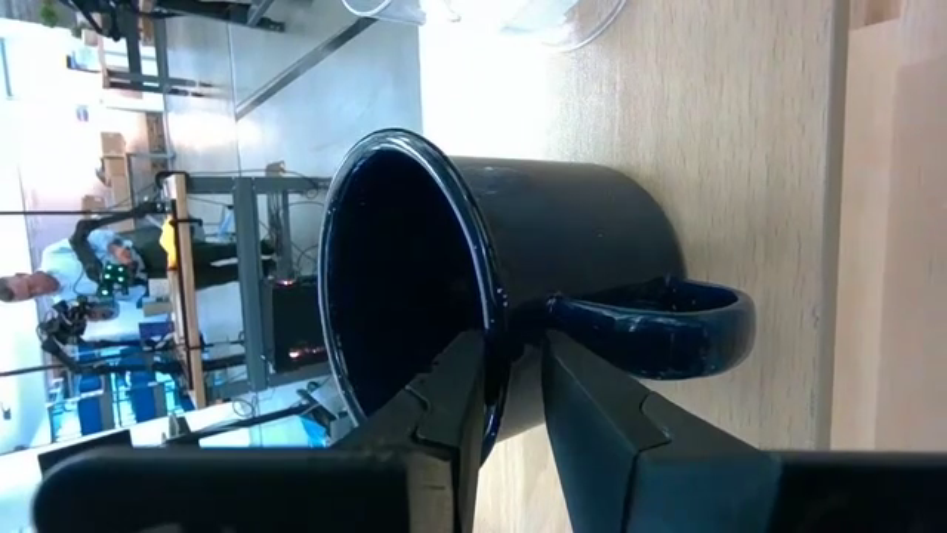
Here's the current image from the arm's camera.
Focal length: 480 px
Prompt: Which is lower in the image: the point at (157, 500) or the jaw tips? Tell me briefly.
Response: In the image, the point at (157, 500) appears lower than the jaw tips.

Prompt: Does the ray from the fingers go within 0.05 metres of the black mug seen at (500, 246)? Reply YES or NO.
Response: YES

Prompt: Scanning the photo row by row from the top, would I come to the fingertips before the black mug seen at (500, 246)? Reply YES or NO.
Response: NO.

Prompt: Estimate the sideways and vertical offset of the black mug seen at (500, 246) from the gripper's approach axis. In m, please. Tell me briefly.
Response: Shift 0.004 metres left and 0.022 metres up.

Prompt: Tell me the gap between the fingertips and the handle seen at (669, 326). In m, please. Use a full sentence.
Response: The gap from the gripper tips to the handle seen at (669, 326) is around 0.033 metres.

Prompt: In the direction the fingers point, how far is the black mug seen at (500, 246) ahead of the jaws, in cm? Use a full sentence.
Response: Depth-wise, along the approach, the black mug seen at (500, 246) lies in front of the fingers by 1.2 centimetres.

